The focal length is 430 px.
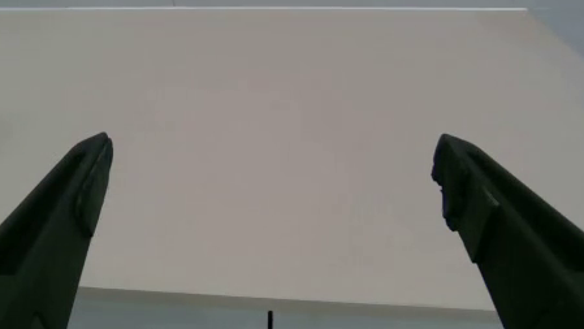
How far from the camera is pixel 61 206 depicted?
0.085 metres

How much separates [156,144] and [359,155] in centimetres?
21.4

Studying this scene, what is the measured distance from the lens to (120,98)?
50.3 cm

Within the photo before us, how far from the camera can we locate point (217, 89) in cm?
52.3

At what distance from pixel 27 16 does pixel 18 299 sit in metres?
0.760

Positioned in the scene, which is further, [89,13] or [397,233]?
[89,13]

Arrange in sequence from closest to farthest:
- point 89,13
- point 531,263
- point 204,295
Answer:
point 531,263, point 204,295, point 89,13

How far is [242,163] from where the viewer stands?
1.417ft

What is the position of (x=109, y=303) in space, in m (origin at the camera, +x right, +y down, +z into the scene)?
(-0.156, 0.119, 0.350)

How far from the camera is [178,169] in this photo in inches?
16.57

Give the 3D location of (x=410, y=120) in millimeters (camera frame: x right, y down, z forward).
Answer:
(132, -50, 496)

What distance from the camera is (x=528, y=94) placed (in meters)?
0.545

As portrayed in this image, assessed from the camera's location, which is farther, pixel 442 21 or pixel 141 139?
pixel 442 21

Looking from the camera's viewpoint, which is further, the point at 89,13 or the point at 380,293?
the point at 89,13

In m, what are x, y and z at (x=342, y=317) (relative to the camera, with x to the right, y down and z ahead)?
(0.041, 0.128, 0.363)

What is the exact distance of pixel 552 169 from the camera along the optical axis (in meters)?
0.449

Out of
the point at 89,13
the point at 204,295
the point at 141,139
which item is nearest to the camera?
the point at 204,295

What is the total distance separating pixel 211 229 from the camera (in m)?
0.371

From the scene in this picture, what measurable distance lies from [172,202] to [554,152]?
0.392 metres

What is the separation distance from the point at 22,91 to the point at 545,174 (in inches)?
23.64

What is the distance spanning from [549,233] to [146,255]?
0.318m

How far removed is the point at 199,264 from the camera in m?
0.346

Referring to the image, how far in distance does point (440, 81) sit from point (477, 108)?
6.3 cm
